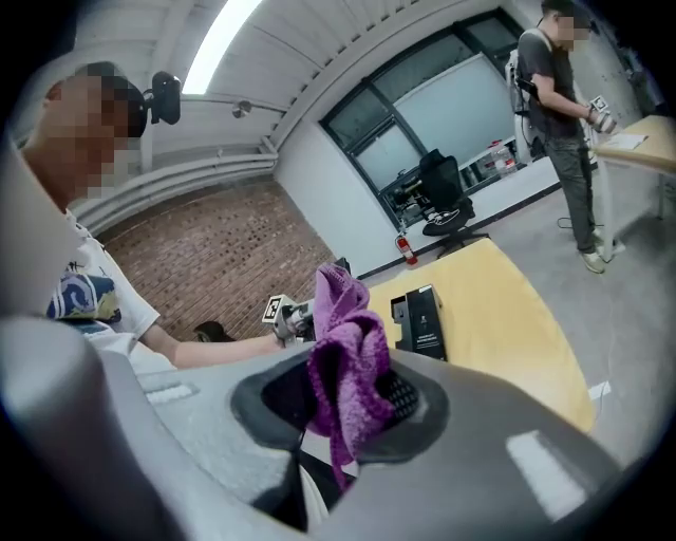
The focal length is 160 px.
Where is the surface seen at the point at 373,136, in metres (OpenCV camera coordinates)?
(0.390, -1.770, 1.825)

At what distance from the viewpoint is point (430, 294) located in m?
0.328

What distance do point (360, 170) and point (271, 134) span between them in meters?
1.479

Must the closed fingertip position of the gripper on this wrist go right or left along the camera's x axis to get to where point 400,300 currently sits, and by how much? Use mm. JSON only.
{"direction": "right", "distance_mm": 145}

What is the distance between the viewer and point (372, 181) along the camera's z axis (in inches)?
84.57

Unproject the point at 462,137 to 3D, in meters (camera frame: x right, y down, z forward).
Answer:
(1.468, -1.611, 1.409)

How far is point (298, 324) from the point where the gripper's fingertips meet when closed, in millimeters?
210

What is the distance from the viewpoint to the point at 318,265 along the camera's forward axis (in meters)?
2.387

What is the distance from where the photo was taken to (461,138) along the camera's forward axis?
4.663ft

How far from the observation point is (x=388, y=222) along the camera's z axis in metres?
2.154

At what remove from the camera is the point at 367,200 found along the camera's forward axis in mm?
2060

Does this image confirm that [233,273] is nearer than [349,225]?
Yes

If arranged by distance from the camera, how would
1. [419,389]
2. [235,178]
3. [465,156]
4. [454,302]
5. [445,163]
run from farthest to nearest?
[235,178] > [465,156] > [445,163] > [454,302] > [419,389]

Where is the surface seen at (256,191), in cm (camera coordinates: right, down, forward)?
(-127.7, -107.7, 202.1)

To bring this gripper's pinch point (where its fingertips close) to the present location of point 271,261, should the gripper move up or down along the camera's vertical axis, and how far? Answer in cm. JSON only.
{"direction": "up", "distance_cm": 11.4}

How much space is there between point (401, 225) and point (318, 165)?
1.468 metres

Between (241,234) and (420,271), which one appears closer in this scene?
(420,271)

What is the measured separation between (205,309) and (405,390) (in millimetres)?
1727

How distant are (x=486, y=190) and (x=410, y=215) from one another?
42.59 inches

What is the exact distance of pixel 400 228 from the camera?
7.359 feet

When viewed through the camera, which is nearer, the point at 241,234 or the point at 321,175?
the point at 241,234

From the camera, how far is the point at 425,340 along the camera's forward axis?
0.915 ft

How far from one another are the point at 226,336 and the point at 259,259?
0.975 metres

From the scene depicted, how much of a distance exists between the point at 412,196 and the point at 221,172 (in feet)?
8.139

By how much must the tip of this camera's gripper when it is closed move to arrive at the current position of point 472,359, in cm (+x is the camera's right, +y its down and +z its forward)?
(23.7, 11.5, 11.2)

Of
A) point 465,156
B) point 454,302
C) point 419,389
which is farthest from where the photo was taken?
point 465,156

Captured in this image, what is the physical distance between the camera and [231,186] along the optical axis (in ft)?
5.780
